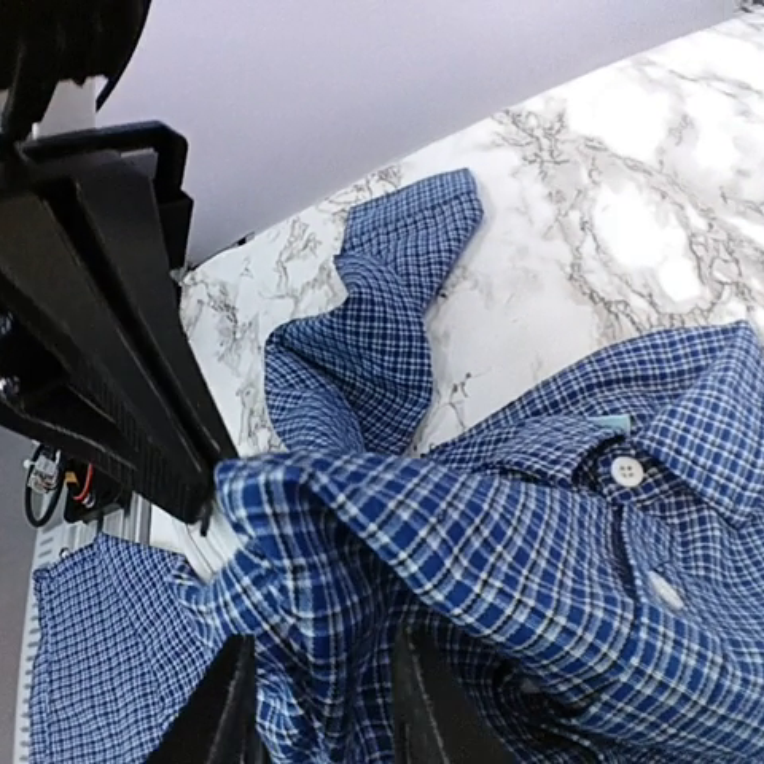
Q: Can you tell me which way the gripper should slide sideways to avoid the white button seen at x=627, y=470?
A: left
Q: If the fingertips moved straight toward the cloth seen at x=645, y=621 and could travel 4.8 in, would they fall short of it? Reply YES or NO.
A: NO
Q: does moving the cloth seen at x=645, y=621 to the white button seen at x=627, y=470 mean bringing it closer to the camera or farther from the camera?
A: farther
